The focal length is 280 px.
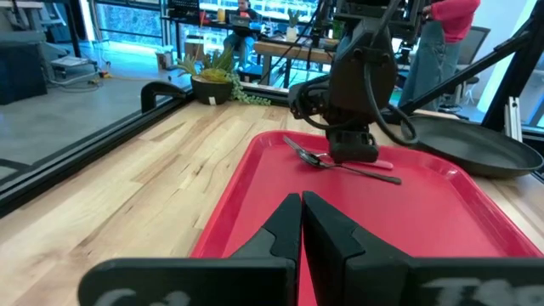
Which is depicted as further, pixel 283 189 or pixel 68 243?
pixel 283 189

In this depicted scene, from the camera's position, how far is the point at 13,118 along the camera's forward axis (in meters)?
2.143

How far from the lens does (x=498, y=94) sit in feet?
2.056

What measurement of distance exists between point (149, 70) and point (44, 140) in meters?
1.926

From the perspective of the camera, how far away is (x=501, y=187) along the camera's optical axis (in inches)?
18.10

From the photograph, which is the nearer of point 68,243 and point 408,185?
point 68,243

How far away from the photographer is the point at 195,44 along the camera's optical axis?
11.615ft

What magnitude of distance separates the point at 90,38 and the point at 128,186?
4.506 metres

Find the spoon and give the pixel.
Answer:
(340, 164)

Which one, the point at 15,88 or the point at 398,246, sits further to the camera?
the point at 15,88

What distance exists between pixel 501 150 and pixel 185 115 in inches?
25.16

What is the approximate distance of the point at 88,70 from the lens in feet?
10.497

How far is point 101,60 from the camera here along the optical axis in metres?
3.505

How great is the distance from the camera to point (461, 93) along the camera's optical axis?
297.4 cm

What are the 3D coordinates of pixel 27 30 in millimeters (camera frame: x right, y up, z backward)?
(-2450, 1249, -2707)

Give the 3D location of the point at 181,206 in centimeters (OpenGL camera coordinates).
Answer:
(-11.1, -6.0, -32.6)

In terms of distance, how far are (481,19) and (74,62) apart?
4393 millimetres

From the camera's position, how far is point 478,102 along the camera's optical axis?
3.378 m
